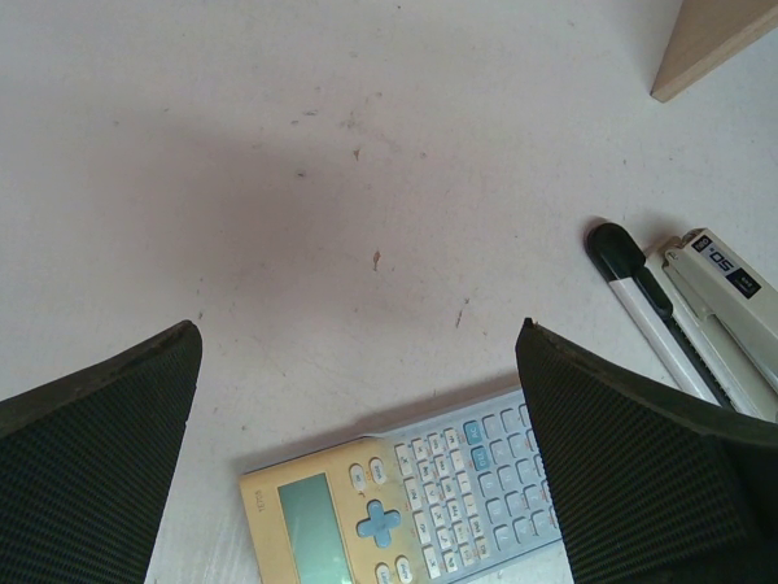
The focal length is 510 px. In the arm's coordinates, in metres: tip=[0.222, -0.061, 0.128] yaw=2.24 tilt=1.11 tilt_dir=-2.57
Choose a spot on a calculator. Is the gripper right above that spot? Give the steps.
Calculator: pixel (438, 498)
Where the gripper would land: (314, 358)
Gap right in the picture ≈ 0.061 m
Gap up in the picture ≈ -0.068 m
Picture right, in the arm's axes = (cos(yaw), sin(yaw)) = (cos(2.24), sin(2.24)) = (-0.620, 0.784)
Picture up, in the arm's axes = (-sin(yaw), cos(yaw)) = (-0.784, -0.620)
Move = gap right × picture right + gap up × picture up = 0.061 × (-0.620, 0.784) + (-0.068) × (-0.784, -0.620) = (0.015, 0.090) m
New position = tip + move = (0.222, -0.061) + (0.015, 0.090) = (0.237, 0.029) m
Distance to move = √(0.015² + 0.090²) = 0.091 m
Lined up (within 0.02 m)? 0.091 ≥ 0.02, so no
